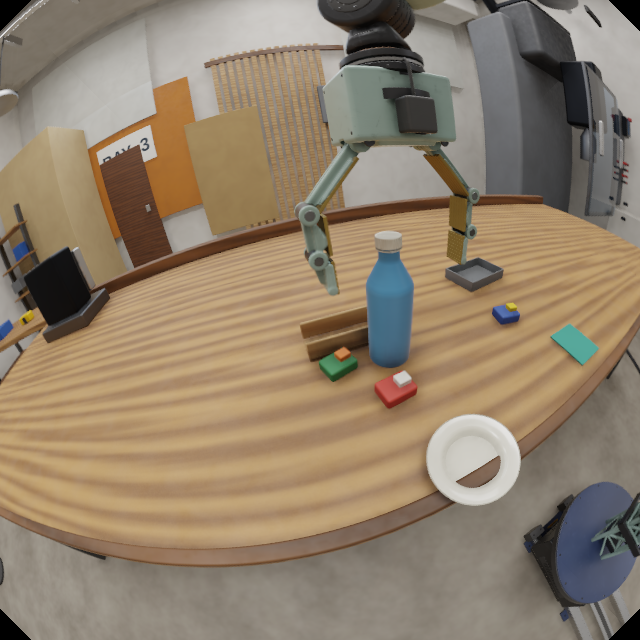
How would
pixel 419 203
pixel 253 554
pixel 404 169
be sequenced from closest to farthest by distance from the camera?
pixel 253 554, pixel 419 203, pixel 404 169

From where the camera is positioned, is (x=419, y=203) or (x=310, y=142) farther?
(x=310, y=142)

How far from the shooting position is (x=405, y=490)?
9.17 inches

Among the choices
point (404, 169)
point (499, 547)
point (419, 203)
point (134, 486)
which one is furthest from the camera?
point (404, 169)

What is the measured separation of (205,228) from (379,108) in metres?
4.568

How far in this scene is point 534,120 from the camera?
1690 millimetres

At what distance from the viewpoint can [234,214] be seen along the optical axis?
3913 mm

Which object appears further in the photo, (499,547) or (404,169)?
(404,169)

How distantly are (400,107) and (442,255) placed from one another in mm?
606

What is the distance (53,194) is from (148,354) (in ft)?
13.237

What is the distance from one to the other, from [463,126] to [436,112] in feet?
20.110

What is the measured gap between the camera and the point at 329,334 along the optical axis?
46.8cm

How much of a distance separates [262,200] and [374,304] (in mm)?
4200

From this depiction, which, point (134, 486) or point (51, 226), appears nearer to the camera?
point (134, 486)

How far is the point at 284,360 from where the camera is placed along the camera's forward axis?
17.38 inches

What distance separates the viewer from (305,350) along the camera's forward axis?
1.492 ft

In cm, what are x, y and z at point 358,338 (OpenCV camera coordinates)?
(6.3, 3.0, 42.1)

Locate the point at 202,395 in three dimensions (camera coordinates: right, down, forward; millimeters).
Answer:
(-199, 128, 396)

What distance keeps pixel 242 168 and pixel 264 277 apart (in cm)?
376.8

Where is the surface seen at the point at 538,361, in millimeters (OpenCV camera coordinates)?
(369, 70, 326)

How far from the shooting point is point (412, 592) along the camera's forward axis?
52.7cm

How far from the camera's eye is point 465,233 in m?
0.292

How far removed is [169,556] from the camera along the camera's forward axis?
17.2cm
